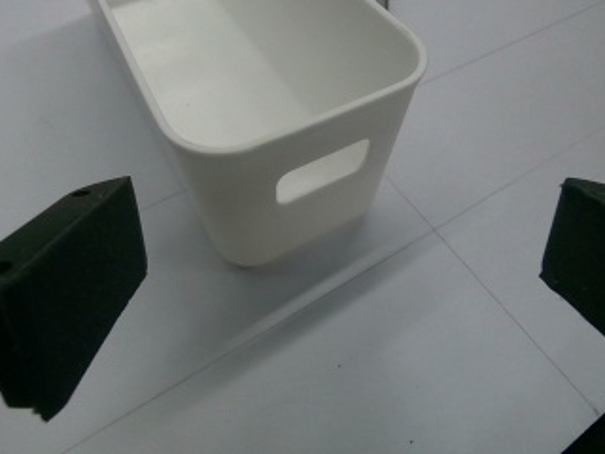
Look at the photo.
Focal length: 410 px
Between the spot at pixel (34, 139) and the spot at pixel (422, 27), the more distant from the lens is the spot at pixel (422, 27).
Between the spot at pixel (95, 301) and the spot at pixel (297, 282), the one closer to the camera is the spot at pixel (95, 301).
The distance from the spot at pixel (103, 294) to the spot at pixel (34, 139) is 22 centimetres.
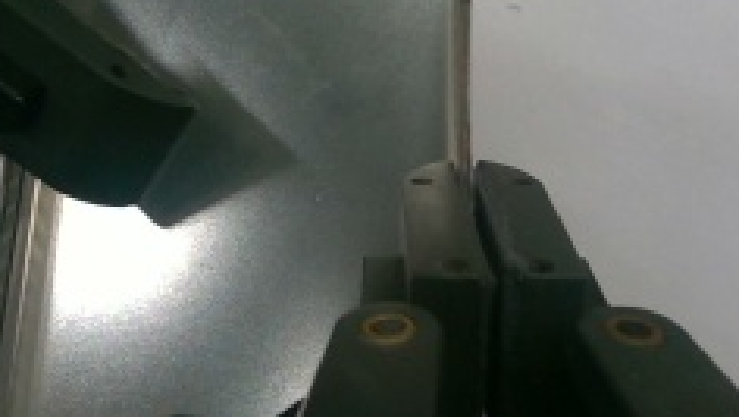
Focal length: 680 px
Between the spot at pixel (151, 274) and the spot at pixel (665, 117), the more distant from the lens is the spot at pixel (665, 117).
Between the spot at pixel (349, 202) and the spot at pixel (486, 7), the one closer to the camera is the spot at pixel (349, 202).
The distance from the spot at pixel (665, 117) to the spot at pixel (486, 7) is 10 centimetres.
